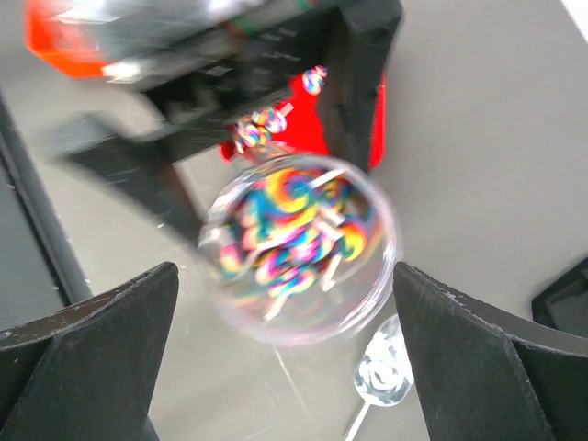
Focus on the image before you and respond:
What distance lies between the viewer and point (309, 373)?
43.9 cm

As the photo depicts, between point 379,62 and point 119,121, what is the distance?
42.5 centimetres

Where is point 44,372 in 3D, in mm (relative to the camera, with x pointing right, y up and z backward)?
(-48, -29, -68)

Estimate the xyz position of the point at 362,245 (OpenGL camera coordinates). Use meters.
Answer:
(0.029, -0.009, -0.152)

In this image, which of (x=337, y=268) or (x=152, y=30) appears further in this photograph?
(x=337, y=268)

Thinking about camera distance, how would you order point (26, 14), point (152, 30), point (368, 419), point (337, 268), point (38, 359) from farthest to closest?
point (26, 14), point (368, 419), point (337, 268), point (152, 30), point (38, 359)

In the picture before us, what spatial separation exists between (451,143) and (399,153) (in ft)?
0.216

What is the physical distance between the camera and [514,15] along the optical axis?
44.9 cm

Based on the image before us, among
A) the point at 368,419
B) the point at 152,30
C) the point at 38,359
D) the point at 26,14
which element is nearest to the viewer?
the point at 38,359

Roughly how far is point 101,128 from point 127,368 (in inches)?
3.12

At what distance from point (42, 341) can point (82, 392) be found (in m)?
0.020

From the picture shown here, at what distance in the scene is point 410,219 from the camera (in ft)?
1.451

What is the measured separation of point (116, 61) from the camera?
0.406ft

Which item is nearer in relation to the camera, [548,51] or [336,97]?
[336,97]

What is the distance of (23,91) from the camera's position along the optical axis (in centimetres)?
48.4

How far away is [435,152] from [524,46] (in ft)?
0.574

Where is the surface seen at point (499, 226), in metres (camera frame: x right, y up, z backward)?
(0.250, -0.004, -0.435)

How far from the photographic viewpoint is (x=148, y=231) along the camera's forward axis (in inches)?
18.17

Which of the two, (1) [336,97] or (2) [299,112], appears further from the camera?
(2) [299,112]

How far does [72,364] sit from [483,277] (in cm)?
45.2

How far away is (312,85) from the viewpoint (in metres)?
0.449

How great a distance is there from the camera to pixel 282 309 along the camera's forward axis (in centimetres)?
15.0

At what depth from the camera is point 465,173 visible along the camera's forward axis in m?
0.441
